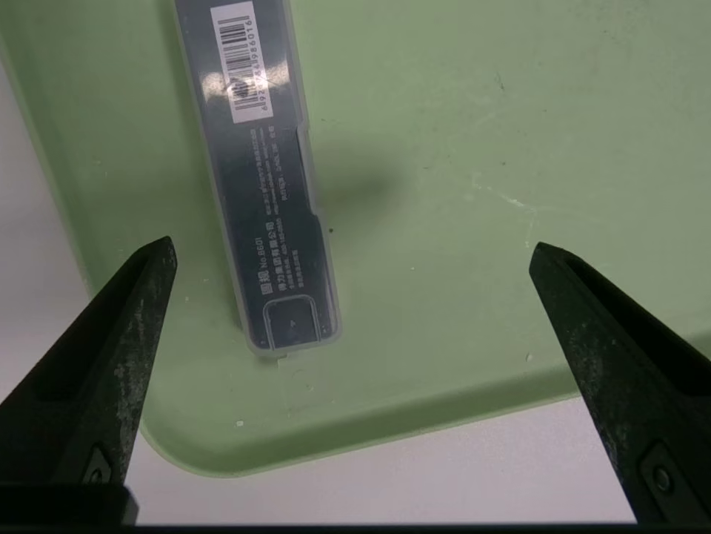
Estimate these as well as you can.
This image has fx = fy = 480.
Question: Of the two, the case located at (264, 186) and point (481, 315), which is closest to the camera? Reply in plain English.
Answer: The case located at (264, 186), I think.

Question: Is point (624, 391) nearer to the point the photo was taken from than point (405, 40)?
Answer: yes

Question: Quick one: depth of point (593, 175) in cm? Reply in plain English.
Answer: It's 18.8 cm away.

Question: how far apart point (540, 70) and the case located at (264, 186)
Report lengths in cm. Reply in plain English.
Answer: approx 10.6 cm

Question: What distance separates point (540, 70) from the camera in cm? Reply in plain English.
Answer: About 17.5 cm from the camera.

